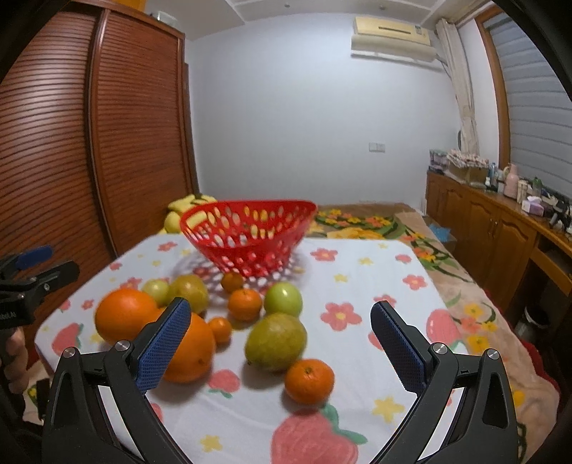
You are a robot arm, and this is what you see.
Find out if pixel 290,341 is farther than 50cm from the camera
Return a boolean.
False
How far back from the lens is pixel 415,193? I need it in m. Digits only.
2.031
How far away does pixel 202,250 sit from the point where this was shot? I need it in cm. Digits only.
30.9
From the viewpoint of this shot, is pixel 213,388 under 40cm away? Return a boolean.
True
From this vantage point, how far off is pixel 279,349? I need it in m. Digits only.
0.185
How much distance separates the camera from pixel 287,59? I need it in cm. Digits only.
168.8
